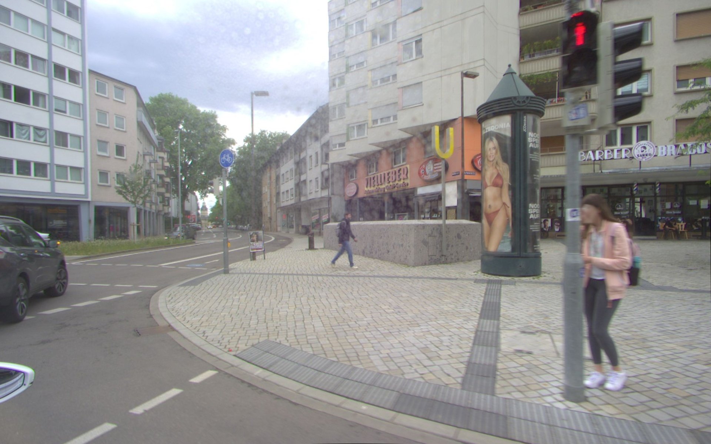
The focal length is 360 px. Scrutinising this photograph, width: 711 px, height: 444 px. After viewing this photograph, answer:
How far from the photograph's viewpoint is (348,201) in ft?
120

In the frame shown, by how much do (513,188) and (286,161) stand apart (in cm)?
5082

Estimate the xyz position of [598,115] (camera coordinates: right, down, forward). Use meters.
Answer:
(2.01, -0.91, 3.02)

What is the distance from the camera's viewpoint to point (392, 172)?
90.0 ft

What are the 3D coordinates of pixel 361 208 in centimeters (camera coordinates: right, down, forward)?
(56, -179, 3394)

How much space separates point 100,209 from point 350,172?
28.7 m

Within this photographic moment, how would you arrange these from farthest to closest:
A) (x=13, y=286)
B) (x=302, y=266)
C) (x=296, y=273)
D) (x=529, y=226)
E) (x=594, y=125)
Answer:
(x=302, y=266) > (x=296, y=273) > (x=529, y=226) > (x=13, y=286) > (x=594, y=125)

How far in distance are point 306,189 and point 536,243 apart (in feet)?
134

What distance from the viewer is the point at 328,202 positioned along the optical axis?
37.6 meters

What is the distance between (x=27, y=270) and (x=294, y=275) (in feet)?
19.8

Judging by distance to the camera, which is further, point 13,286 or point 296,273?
point 296,273

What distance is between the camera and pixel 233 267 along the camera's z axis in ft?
46.1

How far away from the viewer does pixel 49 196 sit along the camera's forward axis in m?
31.0

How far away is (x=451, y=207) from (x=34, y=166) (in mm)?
33538

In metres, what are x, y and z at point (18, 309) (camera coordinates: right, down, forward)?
(-5.43, 1.25, 5.85)

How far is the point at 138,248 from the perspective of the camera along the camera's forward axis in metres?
21.1

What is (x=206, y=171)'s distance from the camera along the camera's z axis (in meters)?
75.0

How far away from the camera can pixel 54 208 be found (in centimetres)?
3423

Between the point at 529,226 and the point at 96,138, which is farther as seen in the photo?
the point at 96,138

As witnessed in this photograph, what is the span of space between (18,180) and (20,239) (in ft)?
101

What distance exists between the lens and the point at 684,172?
18.0m

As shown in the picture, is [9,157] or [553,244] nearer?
[553,244]

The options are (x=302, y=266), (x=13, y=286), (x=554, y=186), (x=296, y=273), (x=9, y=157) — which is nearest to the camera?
(x=13, y=286)
